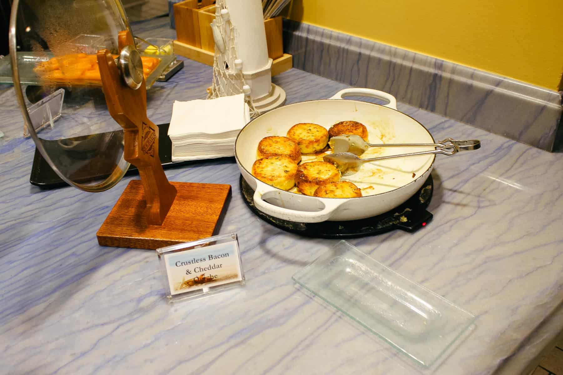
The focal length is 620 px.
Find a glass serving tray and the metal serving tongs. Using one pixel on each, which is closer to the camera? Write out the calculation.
Glass serving tray: at (385, 303), depth ~ 76.4 cm
Metal serving tongs: at (355, 162), depth ~ 94.9 cm
Depths: 76.4 < 94.9
Closer to the camera: glass serving tray
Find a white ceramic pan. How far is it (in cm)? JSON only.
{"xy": [370, 176], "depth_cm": 93.8}
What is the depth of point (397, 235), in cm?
86.5
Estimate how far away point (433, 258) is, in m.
0.827
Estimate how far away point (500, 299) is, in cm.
76.6
